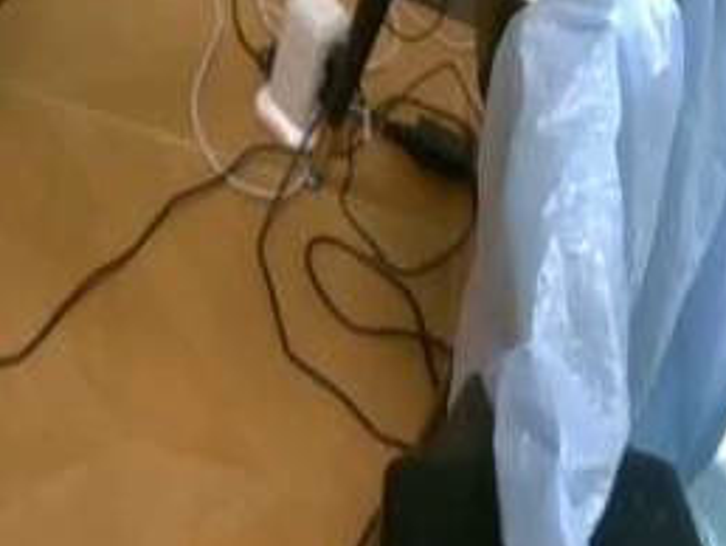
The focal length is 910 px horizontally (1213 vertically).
### Please report the distance between the lens and point (150, 66). Answer in a sentence.
It's 1.32 meters away.

### Has point (209, 170) got more than 2 meters of space between it and the camera? Reply YES or NO.
NO

### Which has the larger depth value, point (325, 505) or point (212, 206)? Answer in a sentence.
It's point (212, 206).

### How far apart, point to point, are point (212, 206) and point (150, 66)? Answer in a sentence.
It's about 0.21 meters.

### depth from camera for point (229, 308)
Answer in a sentence.
It's roughly 1.14 meters from the lens.

### Depth to point (198, 325), please. Answer in a sentence.
I'd say 1.11 meters.

### What's the depth of point (322, 7) in this frame? Tell me briefly.
Somewhere near 1.22 meters.

